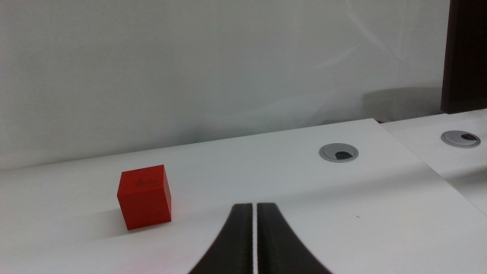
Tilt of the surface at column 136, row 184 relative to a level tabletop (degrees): 4
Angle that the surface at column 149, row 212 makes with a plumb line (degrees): 2
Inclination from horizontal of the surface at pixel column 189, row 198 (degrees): 0
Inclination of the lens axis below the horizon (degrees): 26
